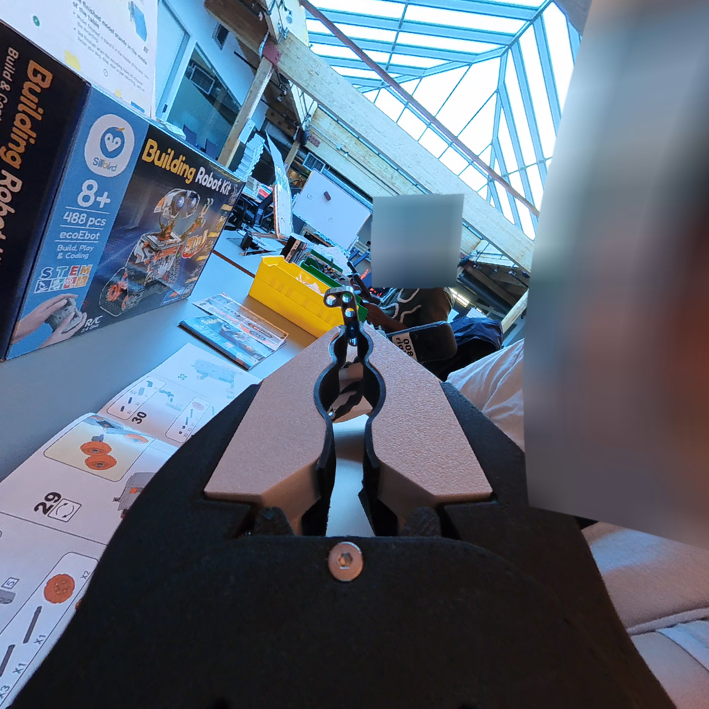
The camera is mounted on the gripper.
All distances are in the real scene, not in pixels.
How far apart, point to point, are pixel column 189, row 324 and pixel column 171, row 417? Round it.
approx. 21 centimetres
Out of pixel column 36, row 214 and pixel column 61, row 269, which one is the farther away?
pixel column 61, row 269
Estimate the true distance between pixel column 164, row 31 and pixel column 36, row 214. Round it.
approx. 719 centimetres
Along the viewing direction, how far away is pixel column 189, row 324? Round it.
approx. 45 centimetres
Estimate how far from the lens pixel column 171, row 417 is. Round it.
approx. 29 centimetres
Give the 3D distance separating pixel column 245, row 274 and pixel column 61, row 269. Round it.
approx. 66 centimetres
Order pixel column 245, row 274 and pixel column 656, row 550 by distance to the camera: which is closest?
pixel column 656, row 550
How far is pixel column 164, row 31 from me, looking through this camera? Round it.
approx. 465 centimetres
